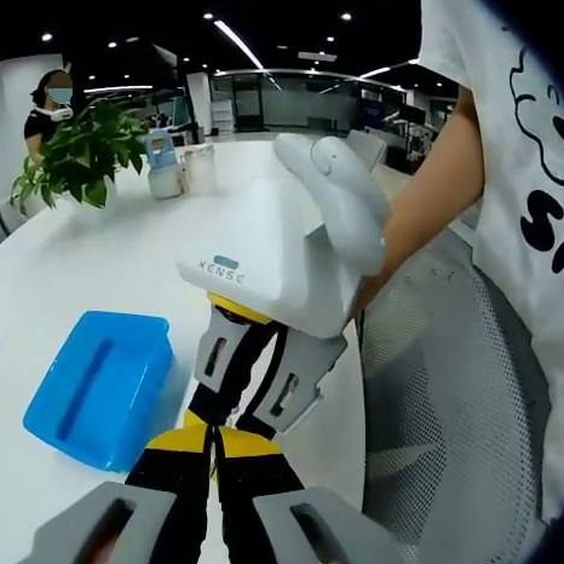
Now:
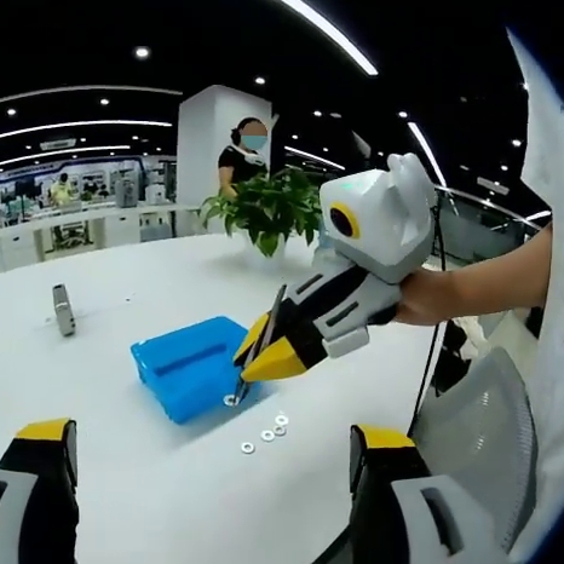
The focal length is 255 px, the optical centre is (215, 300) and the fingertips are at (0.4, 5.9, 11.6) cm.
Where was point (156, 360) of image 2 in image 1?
[54, 415]
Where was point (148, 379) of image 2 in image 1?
[61, 447]
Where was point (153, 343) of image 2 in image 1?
[40, 396]
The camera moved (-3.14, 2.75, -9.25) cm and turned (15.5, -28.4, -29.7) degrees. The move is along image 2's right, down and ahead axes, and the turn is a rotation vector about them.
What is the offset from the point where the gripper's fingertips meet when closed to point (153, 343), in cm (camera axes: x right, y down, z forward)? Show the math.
Match in image 1: (40, 396)
Lens distortion: too large to triangulate
Estimated depth ~ 35.2 cm
Right of the camera ~ -8.9 cm
Down from the camera ~ 6.1 cm
Offset = (right, down, depth) - fingertips = (-8.9, 6.1, 35.2) - (0.4, 5.9, 11.6) = (-9.3, 0.2, 23.6) cm
Between the fingers? no
